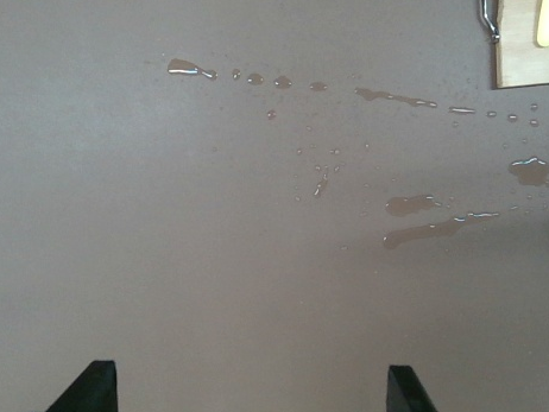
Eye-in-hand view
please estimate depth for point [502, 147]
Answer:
Maybe 62.2 centimeters.
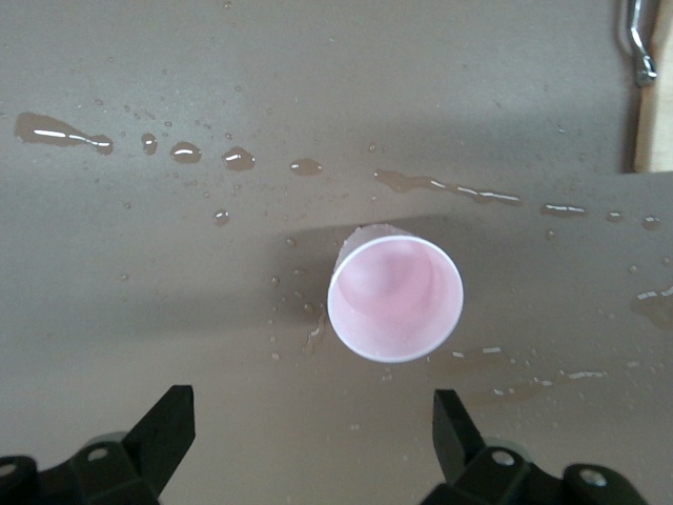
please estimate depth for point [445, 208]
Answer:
Maybe 30.2 centimeters.
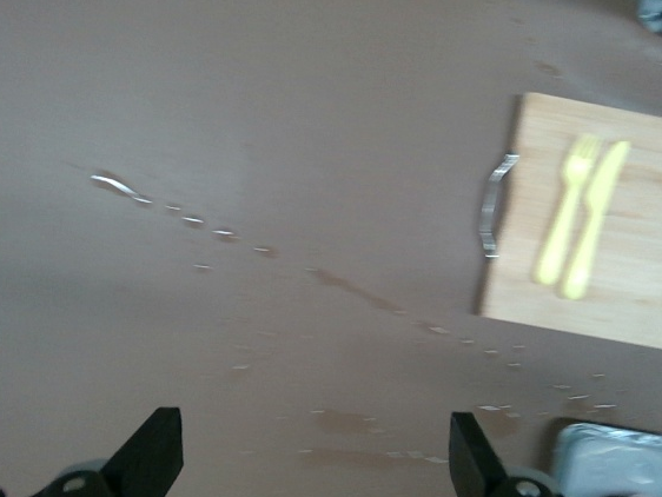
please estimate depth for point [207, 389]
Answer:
Maybe 49.5 centimeters.
